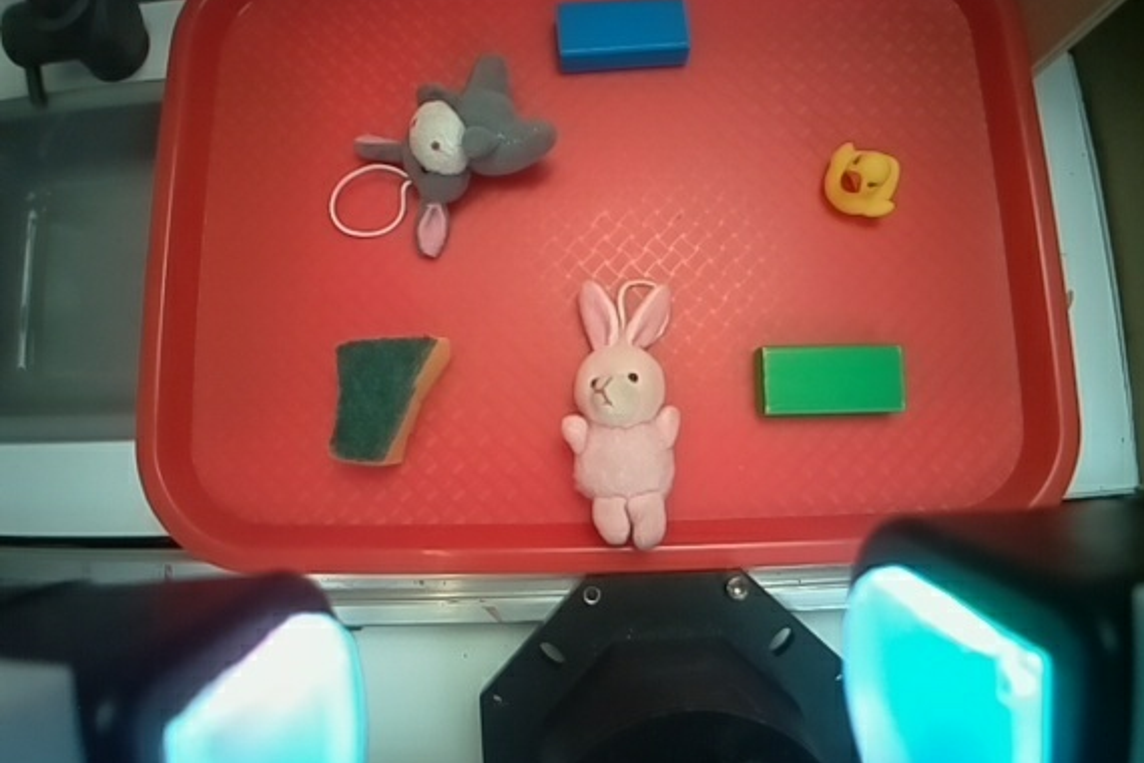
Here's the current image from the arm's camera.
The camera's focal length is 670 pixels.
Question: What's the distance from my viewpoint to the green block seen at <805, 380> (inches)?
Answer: About 11.2 inches.

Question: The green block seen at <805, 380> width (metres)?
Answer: Approximately 0.029 metres.

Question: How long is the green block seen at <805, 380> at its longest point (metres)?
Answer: About 0.063 metres, I think.

